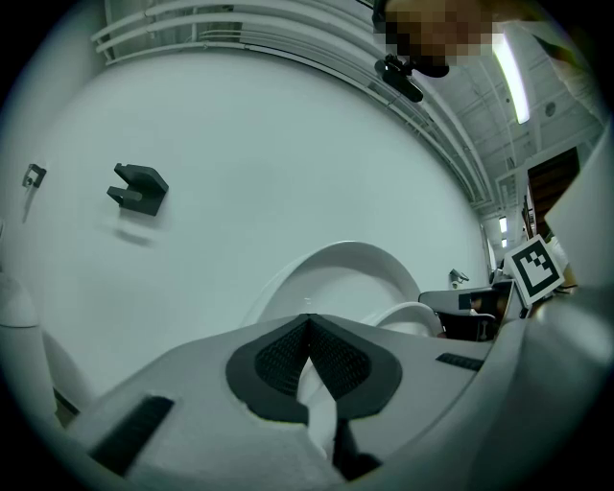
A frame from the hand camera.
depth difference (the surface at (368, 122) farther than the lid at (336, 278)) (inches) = 23.7
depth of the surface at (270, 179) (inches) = 17.3
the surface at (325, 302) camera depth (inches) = 6.8
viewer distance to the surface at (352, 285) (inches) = 8.0
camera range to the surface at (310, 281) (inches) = 6.8
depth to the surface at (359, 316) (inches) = 7.4
